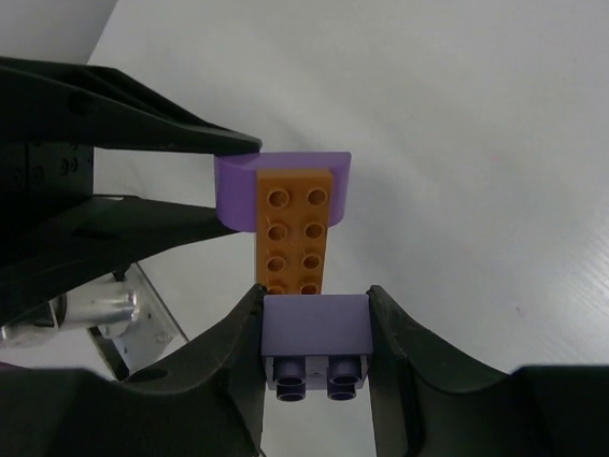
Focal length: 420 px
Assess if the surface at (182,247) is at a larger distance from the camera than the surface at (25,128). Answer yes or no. yes
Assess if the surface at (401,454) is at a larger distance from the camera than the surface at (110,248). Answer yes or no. no
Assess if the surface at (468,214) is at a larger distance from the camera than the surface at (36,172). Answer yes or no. yes
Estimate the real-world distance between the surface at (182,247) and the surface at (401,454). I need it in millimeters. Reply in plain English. The 3D distance between the surface at (182,247) and the surface at (401,454) comes to 408 millimetres.
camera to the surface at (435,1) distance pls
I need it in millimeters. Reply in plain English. Measured from the camera, the surface at (435,1) is 319 millimetres away.
